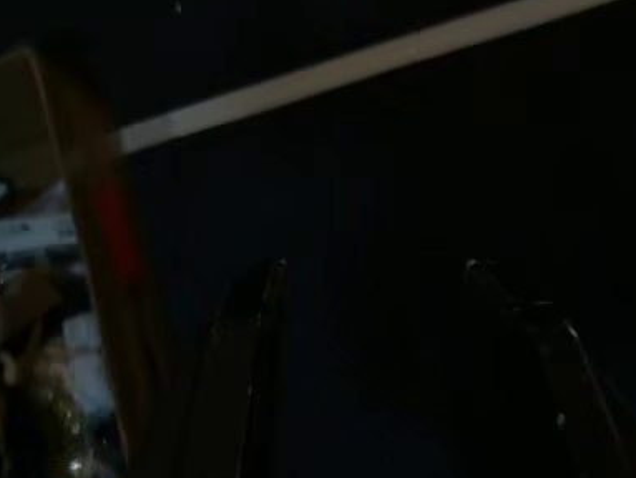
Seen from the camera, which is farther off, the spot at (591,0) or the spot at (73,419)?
the spot at (591,0)
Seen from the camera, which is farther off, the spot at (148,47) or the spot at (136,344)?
the spot at (148,47)
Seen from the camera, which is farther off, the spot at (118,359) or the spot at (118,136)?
the spot at (118,136)
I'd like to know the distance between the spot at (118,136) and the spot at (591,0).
21.1 inches
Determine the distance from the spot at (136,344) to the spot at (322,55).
14.2 inches
